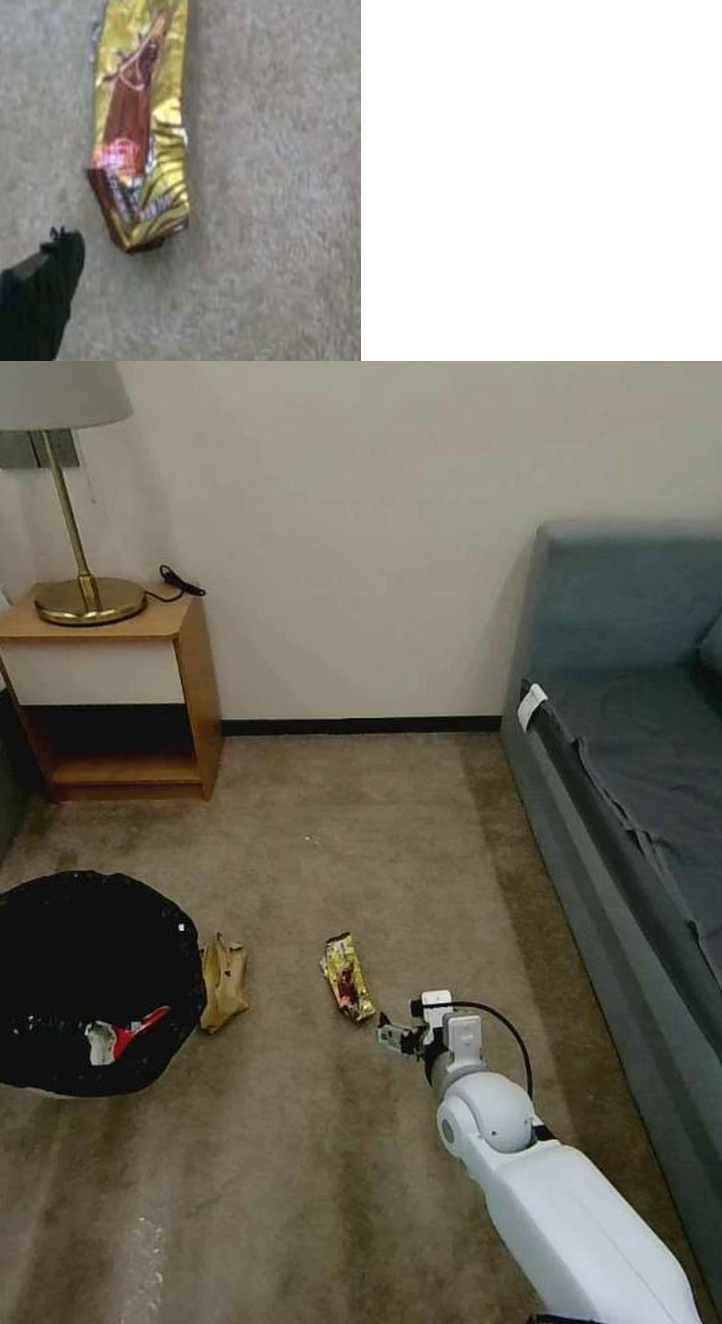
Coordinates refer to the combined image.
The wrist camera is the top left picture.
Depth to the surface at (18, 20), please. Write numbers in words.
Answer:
three hundred eighty-six millimetres
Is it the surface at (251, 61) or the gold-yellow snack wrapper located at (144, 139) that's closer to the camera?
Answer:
the gold-yellow snack wrapper located at (144, 139)
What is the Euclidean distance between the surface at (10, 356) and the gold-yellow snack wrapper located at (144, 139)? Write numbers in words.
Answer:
one hundred ninety-seven millimetres
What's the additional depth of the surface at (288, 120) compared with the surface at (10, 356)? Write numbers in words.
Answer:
two hundred thirteen millimetres
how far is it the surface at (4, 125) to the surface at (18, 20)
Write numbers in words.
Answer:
seventy-five millimetres
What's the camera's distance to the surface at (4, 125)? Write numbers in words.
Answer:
three hundred forty millimetres
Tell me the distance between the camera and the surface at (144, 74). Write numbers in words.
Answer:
three hundred twelve millimetres
